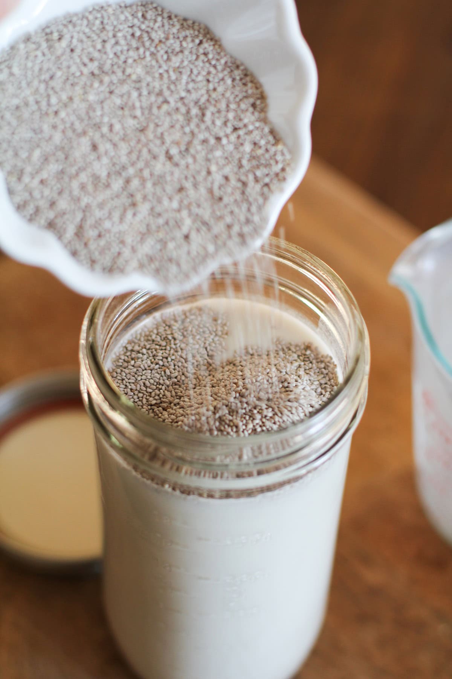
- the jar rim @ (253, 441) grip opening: 76 millimeters
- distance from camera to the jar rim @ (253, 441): 309 millimeters
